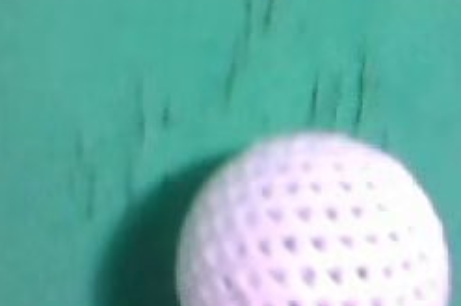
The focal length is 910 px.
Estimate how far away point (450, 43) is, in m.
0.15
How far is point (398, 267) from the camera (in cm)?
13.2
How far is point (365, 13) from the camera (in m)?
0.15
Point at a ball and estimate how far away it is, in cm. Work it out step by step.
Pixel: (313, 267)
Endpoints: (177, 274), (450, 274)
Span in pixels = 450 - 177 = 273 px
Physical span ~ 4.2 cm
Depth = focal length * physical span / span in pixels = 910 * 4.2 / 273 = 14.0 cm
